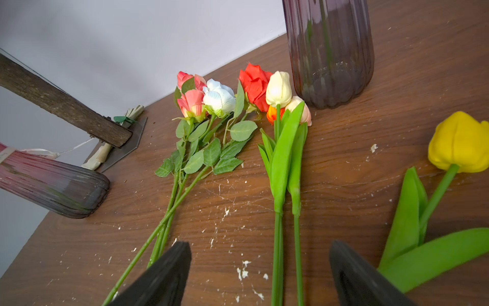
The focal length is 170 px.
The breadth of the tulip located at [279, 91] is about 3.2 cm.
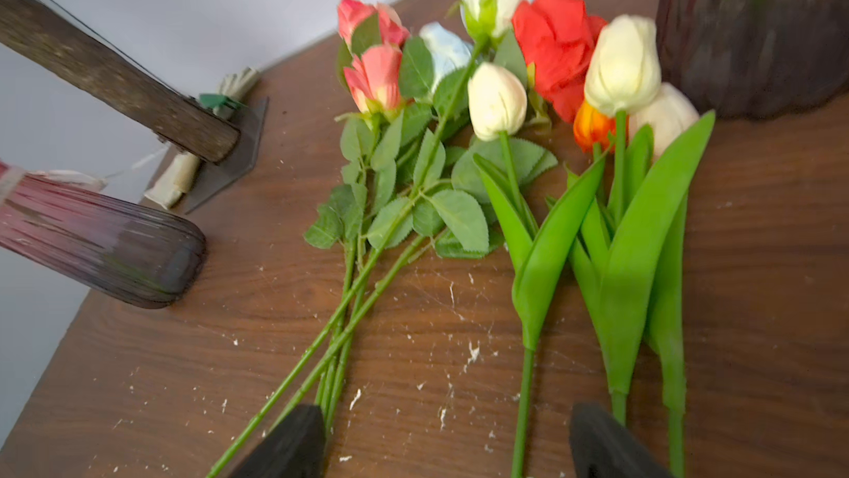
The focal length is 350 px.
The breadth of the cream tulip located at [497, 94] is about 3.7 cm.
